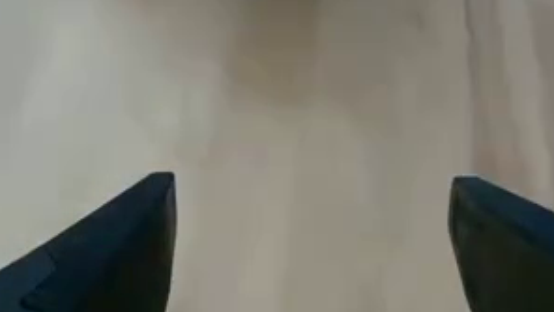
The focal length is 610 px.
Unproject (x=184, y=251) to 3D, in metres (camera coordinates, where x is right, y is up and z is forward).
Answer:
(-0.042, -0.042, 0.275)

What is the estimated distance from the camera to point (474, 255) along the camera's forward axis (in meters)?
0.099

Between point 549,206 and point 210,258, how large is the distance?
185 mm

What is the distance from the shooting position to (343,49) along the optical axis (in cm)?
35.1

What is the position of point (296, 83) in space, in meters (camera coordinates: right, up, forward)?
(0.010, 0.040, 0.332)

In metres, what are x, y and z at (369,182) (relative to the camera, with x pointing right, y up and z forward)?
(0.046, -0.013, 0.314)

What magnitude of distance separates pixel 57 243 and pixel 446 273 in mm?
253

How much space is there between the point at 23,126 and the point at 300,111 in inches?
5.51

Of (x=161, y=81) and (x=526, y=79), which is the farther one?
(x=526, y=79)

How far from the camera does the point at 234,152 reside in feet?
0.996

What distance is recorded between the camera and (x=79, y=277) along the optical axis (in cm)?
6.8

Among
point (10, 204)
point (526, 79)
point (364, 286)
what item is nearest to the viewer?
point (10, 204)

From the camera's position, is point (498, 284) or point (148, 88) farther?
point (148, 88)

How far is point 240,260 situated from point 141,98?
0.316 ft

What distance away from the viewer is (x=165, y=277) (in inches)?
3.85

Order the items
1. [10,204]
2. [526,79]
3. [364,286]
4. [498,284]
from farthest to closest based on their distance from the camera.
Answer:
[526,79] > [364,286] > [10,204] > [498,284]

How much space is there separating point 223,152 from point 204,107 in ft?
0.088

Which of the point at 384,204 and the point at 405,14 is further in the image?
the point at 405,14

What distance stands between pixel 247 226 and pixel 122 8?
14.2 cm

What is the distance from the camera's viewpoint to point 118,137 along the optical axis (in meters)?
0.292

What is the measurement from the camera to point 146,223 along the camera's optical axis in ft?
0.277

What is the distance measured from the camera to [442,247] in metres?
0.307

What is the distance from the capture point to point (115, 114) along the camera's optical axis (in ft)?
0.974
